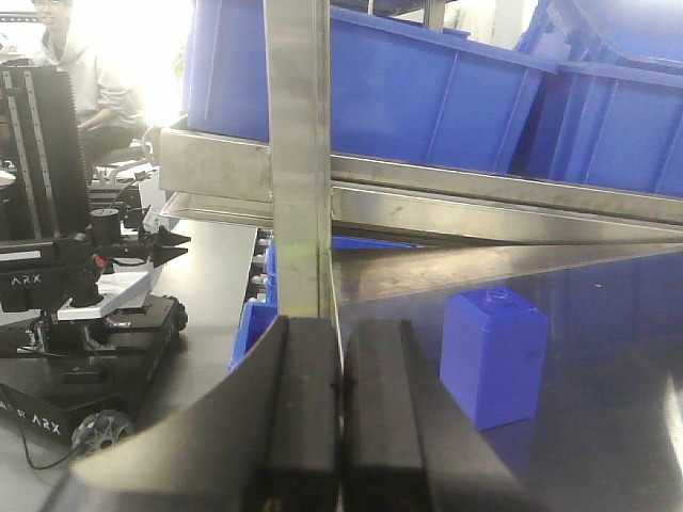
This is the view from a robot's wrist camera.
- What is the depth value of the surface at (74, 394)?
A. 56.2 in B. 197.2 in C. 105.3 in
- A
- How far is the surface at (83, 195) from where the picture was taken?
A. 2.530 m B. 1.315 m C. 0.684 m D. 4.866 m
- B
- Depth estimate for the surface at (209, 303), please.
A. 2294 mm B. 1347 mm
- A
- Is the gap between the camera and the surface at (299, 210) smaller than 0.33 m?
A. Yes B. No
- B
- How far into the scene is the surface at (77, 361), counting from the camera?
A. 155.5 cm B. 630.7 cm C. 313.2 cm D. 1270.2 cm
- A
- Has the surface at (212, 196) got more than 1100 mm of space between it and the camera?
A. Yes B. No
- B
